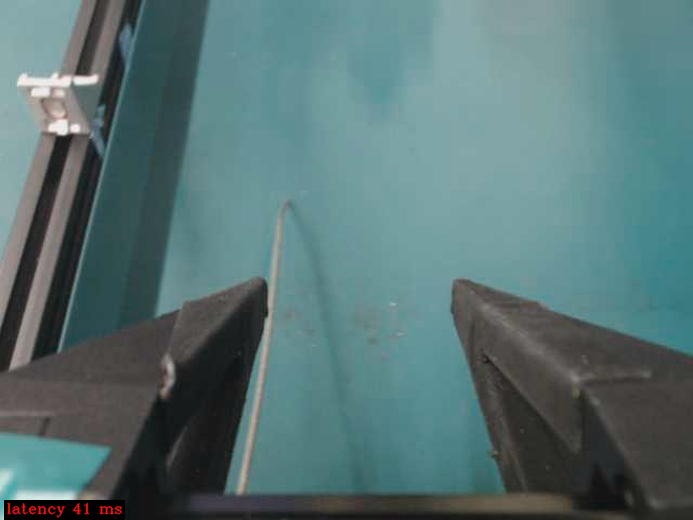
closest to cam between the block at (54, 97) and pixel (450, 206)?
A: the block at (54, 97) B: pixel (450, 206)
A
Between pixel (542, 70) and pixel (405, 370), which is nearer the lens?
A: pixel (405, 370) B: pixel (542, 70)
A
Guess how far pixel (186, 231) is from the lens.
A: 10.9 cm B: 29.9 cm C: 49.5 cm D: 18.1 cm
B
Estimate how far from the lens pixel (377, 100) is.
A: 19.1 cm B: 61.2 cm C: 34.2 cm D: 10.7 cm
C
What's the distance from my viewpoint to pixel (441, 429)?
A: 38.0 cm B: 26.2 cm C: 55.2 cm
B
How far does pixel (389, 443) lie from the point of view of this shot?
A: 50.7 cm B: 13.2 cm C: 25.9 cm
C
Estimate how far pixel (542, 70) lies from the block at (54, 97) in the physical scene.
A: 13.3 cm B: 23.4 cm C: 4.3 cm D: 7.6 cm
B
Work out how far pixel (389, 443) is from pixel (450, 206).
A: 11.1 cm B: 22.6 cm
A
